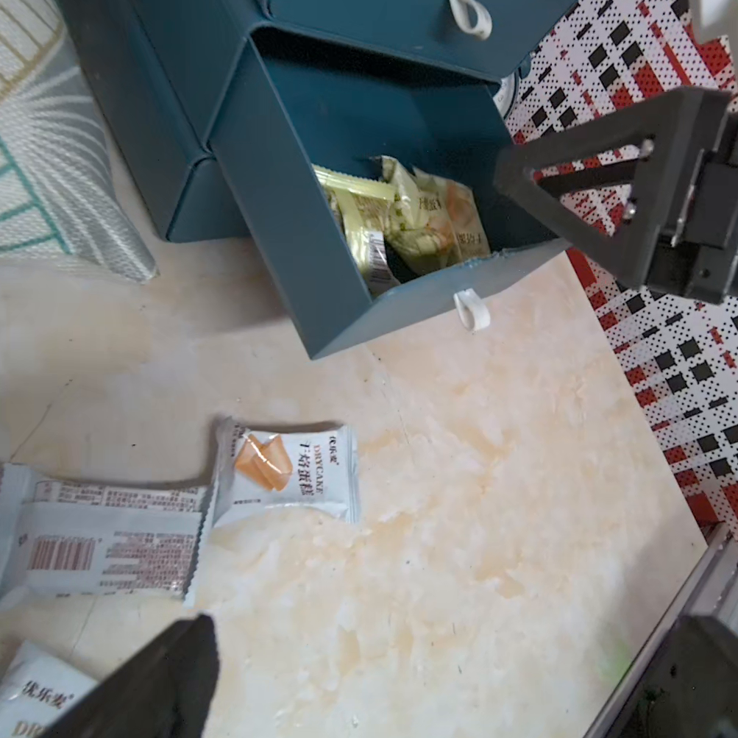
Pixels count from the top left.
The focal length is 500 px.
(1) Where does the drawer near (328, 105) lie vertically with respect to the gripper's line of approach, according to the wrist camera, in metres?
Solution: 0.082 meters up
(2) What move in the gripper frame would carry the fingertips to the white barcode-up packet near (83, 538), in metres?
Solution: 0.149 meters left / 0.066 meters down / 0.091 meters forward
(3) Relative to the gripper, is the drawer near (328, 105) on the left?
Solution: yep
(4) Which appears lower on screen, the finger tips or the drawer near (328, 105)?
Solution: the finger tips
